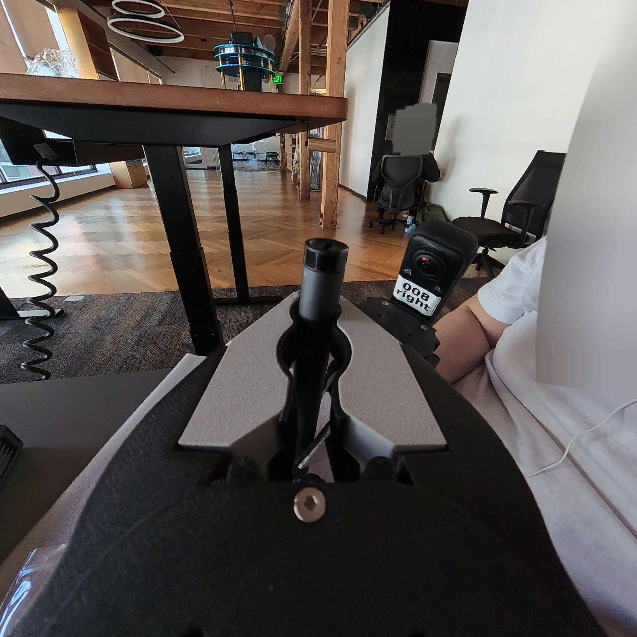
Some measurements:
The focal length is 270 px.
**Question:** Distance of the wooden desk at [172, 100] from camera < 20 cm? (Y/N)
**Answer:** N

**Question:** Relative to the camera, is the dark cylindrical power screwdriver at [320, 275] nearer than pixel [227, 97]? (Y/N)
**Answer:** Y

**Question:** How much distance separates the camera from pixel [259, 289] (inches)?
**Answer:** That's 82.3 in.

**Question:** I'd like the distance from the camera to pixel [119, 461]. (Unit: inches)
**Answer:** I'd say 2.4 in.

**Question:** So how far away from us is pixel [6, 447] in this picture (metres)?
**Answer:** About 0.259 m.

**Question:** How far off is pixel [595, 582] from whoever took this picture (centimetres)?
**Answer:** Its depth is about 20.1 cm.

